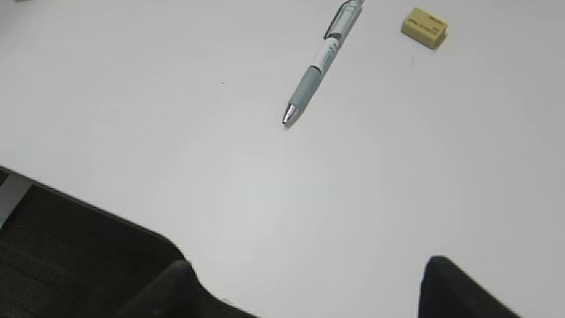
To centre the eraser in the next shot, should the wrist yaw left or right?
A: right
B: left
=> A
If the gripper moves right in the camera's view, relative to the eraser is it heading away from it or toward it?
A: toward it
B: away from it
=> A
